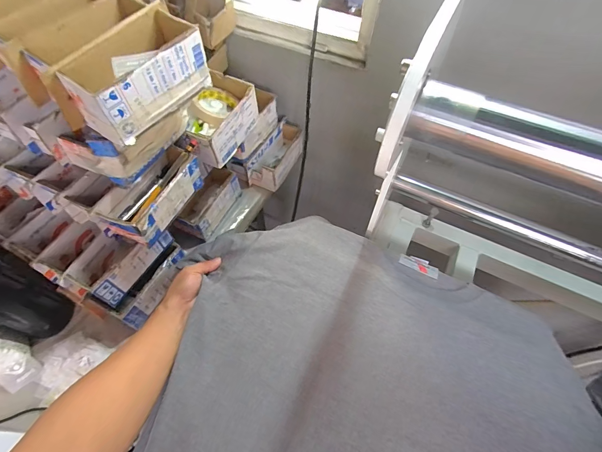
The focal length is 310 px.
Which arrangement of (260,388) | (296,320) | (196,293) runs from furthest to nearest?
(196,293)
(296,320)
(260,388)

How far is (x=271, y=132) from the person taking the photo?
0.744 meters

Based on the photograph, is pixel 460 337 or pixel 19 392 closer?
pixel 460 337

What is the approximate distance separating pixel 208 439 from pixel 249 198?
48.6 centimetres

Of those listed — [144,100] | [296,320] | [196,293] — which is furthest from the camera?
[196,293]

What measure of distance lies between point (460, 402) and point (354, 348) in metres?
0.148

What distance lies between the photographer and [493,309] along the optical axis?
477 mm

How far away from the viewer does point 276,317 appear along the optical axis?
17.98 inches

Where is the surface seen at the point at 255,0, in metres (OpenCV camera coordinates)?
(-0.123, -0.607, 0.833)

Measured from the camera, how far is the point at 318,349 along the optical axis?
43.2cm

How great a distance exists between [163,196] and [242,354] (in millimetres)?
255

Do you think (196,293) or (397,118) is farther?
(196,293)

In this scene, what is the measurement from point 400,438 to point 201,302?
0.328 meters

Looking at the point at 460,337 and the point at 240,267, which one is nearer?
the point at 460,337

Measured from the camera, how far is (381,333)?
44.7 centimetres

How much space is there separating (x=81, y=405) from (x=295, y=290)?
28.5cm

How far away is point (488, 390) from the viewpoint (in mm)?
410

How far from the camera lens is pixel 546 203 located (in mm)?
699

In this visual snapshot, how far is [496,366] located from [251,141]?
589 millimetres

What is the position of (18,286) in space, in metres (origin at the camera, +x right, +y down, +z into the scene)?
(-0.486, 0.103, 0.532)

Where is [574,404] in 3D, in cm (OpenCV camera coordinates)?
(36.5, 23.8, 41.3)

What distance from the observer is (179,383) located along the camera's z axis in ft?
1.343

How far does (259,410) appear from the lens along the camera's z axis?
393mm
